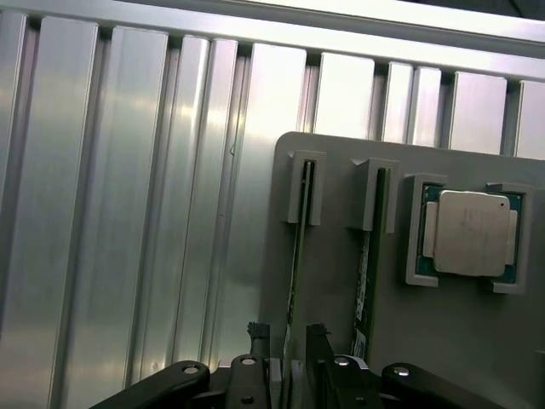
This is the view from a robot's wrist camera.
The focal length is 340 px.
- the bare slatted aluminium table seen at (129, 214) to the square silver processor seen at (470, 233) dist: 18.2 centimetres.
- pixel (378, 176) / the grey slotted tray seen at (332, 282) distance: 6.1 centimetres.
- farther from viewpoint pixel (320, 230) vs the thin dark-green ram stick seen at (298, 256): Pixel (320, 230).
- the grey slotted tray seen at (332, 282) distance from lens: 18.1 centimetres.
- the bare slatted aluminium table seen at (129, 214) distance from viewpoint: 18.4 centimetres.
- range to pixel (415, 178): 17.5 centimetres.
